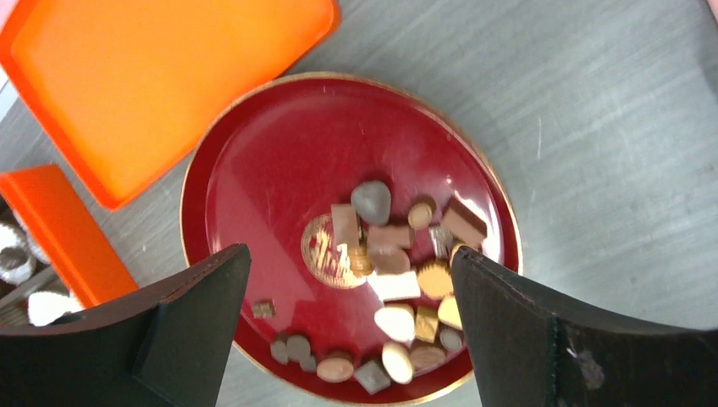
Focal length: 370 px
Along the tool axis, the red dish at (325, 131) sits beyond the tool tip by 15.8 centimeters.
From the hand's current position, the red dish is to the left.
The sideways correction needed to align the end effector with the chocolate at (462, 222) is 8.2 centimeters right.
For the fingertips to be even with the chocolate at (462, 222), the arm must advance 8.2 centimeters.
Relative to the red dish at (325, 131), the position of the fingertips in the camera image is lower.
